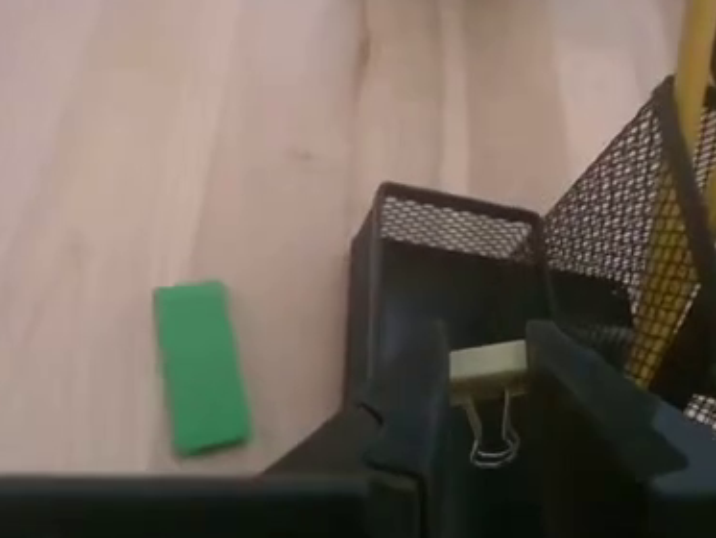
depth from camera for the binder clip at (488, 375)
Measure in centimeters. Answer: Approximately 9.9cm
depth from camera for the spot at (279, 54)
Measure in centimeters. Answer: Approximately 23.9cm
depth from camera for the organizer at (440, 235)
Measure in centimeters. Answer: Approximately 19.1cm
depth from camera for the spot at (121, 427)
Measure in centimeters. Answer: Approximately 16.7cm
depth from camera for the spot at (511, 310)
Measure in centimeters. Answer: Approximately 19.5cm
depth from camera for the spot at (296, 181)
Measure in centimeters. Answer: Approximately 21.5cm
